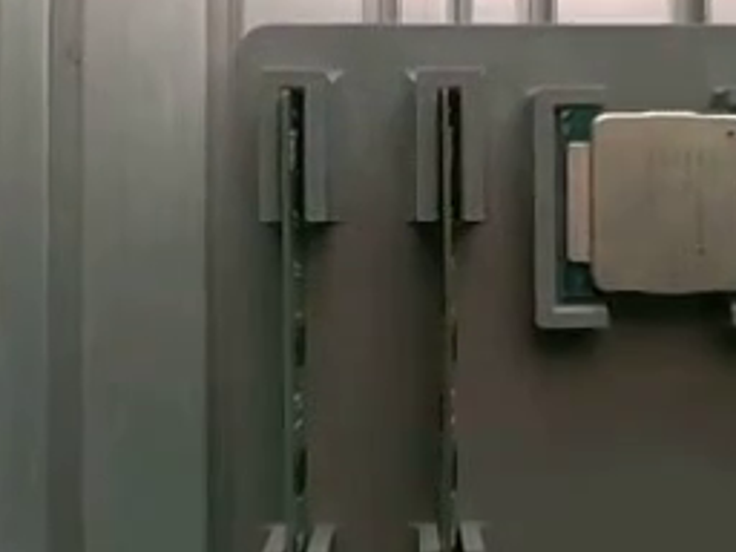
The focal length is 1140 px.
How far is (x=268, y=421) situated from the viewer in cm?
28.5

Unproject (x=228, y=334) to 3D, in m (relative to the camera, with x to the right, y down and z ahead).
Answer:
(-0.035, 0.015, 0.290)

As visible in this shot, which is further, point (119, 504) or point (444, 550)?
point (119, 504)

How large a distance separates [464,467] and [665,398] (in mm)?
53

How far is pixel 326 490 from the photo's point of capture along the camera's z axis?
0.929 ft

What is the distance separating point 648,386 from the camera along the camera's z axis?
28.1 cm

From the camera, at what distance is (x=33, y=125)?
290mm

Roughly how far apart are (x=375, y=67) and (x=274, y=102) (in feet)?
0.108

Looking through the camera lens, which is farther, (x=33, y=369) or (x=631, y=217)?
(x=33, y=369)

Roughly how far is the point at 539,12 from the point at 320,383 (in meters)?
0.110

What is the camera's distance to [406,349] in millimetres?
282

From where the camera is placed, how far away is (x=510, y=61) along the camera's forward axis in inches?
11.01

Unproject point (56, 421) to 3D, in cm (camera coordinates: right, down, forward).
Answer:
(-7.8, 3.6, 29.2)

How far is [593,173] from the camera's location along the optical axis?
0.873 feet

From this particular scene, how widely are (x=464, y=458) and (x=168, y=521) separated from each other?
76 millimetres

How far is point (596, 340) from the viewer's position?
0.919 ft

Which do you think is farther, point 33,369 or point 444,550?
point 33,369

